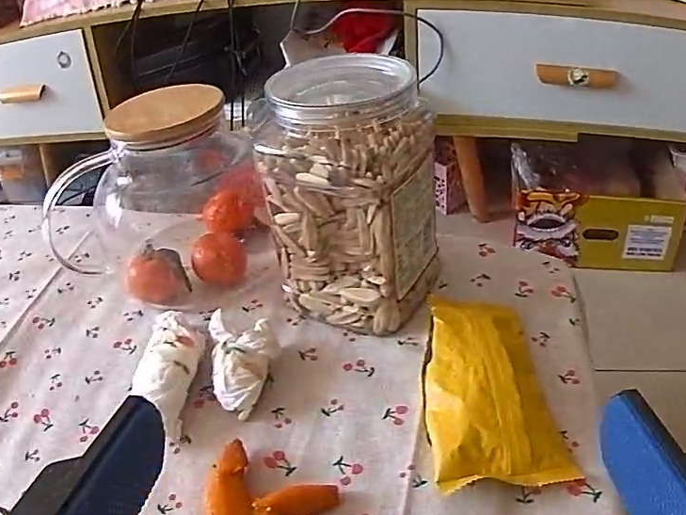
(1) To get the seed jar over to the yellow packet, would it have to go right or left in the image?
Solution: Right.
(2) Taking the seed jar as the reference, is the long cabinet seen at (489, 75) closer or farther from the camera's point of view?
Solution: Farther.
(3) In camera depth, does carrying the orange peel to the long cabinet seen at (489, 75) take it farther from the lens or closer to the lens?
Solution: Farther.
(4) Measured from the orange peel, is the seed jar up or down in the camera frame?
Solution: Up.
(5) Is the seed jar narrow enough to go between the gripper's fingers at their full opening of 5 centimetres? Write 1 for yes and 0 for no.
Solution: 0
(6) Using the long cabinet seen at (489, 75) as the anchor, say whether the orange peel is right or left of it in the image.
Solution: Left.
